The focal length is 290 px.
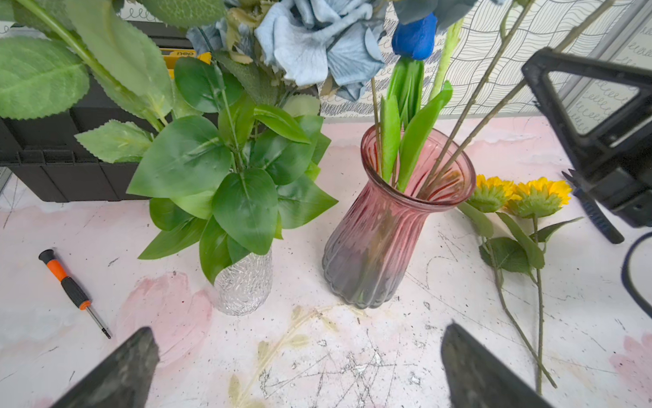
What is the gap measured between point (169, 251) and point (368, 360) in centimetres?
27.5

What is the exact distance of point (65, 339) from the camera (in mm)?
312

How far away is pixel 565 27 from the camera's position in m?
0.622

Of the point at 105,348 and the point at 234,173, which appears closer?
the point at 234,173

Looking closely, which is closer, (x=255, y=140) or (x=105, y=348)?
(x=255, y=140)

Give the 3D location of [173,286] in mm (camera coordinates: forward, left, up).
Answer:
(366, 196, -98)

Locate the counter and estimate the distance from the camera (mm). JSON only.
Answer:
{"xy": [339, 356], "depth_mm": 362}

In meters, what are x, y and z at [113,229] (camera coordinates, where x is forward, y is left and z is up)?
(0.391, 0.302, -0.034)

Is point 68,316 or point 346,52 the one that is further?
point 68,316

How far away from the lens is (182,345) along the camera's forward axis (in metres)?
0.333

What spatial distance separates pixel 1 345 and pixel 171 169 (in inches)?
13.33

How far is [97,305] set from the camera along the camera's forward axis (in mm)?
336

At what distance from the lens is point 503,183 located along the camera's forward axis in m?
0.487

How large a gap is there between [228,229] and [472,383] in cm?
14.2

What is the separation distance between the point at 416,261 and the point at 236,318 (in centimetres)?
26.7

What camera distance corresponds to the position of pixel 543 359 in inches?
16.13

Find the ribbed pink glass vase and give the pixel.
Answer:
(384, 235)

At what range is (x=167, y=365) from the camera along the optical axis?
32.1 centimetres

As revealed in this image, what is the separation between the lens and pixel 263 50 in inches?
6.64
